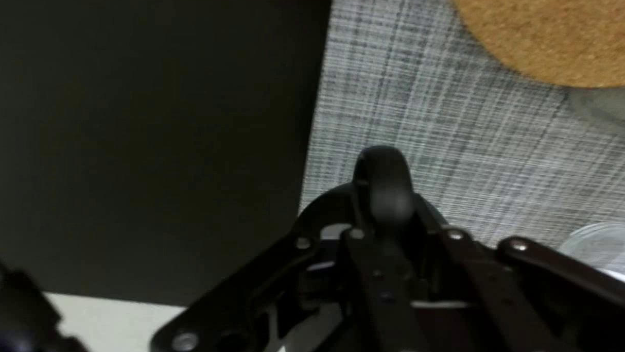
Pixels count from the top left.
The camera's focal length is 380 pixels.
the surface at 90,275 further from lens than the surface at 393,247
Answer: yes
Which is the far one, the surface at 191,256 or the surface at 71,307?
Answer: the surface at 71,307
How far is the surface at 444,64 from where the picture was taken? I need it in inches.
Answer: 8.4 in
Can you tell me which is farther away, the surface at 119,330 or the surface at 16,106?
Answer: the surface at 119,330
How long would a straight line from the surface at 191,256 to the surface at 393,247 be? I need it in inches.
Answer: 9.7 in
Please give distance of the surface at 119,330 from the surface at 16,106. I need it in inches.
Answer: 11.1 in
